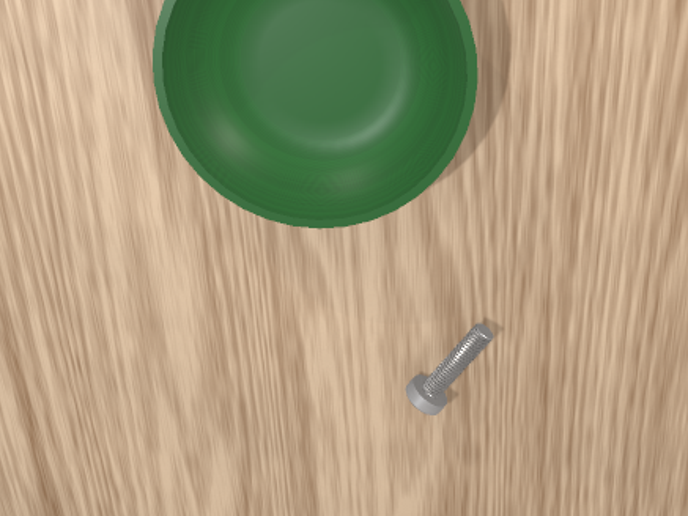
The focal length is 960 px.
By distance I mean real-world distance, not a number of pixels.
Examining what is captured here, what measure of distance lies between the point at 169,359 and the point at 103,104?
10.1cm

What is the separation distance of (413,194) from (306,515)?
6.33 inches

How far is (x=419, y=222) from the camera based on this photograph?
325 millimetres

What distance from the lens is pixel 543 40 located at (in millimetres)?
293

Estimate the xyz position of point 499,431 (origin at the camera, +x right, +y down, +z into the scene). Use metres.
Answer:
(0.058, 0.065, 0.361)

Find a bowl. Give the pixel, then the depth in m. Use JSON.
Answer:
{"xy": [315, 66], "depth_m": 0.301}

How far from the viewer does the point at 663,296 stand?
328 mm

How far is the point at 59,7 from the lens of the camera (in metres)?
0.305

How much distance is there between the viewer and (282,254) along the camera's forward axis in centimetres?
33.7

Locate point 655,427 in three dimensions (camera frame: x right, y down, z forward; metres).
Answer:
(0.113, 0.062, 0.352)

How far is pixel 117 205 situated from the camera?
335mm

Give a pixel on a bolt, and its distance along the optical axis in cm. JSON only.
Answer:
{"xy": [447, 372], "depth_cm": 33.8}

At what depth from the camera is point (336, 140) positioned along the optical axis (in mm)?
311

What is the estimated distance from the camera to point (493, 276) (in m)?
0.331
